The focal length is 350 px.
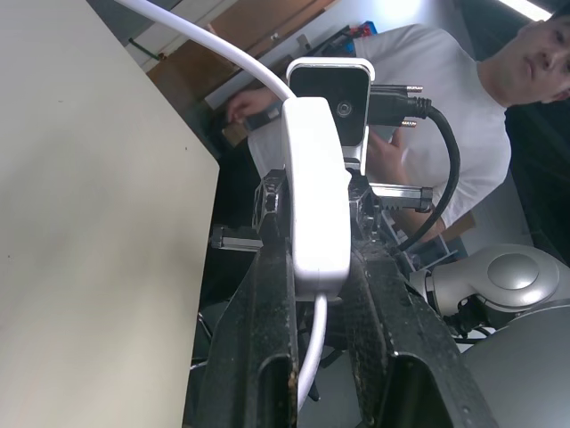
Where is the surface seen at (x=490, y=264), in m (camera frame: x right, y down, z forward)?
(0.194, 0.046, 0.329)

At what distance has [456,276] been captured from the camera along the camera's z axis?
34.4 centimetres

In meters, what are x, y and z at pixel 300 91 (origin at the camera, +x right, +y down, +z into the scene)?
(0.008, -0.064, 0.182)

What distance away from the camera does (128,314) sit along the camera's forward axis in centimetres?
29.5

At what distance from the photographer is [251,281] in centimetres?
7.3

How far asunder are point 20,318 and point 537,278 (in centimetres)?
39.3

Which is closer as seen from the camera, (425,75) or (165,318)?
(165,318)

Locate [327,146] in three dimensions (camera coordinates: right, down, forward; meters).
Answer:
(0.012, -0.019, 0.096)

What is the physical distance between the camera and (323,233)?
81 mm

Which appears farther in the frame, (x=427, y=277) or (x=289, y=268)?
(x=427, y=277)

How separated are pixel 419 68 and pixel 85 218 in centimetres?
84.9

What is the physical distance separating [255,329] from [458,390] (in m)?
0.035

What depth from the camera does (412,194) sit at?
19.9 cm

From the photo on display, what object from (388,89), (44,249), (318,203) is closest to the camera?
(318,203)

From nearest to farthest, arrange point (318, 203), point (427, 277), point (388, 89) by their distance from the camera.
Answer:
point (318, 203), point (388, 89), point (427, 277)

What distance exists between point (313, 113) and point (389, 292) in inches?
2.39

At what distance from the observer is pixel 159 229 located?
1.300 feet

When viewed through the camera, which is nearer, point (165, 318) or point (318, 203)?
point (318, 203)

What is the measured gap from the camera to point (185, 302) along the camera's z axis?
375 millimetres

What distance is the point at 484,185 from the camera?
0.911 metres

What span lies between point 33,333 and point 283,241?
0.220 metres

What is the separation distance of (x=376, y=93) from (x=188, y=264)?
31.1 centimetres

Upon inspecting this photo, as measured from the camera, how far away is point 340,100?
180 millimetres
